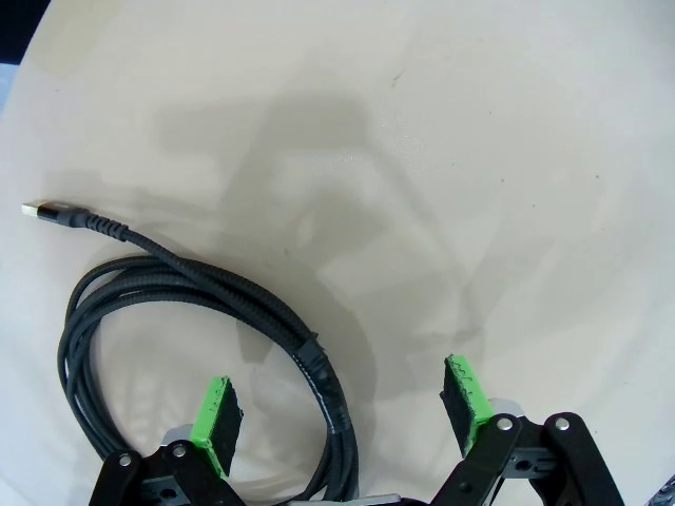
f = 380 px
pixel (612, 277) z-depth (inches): 5.9
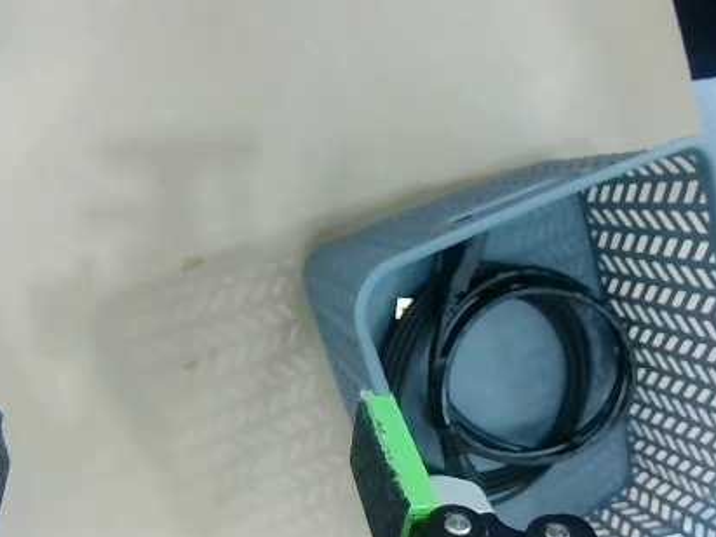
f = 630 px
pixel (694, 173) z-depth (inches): 12.7
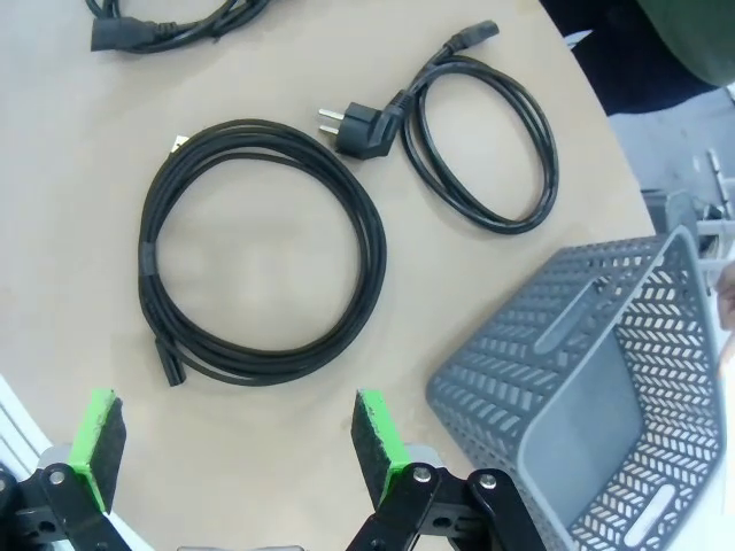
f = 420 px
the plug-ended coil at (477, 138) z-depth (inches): 12.8
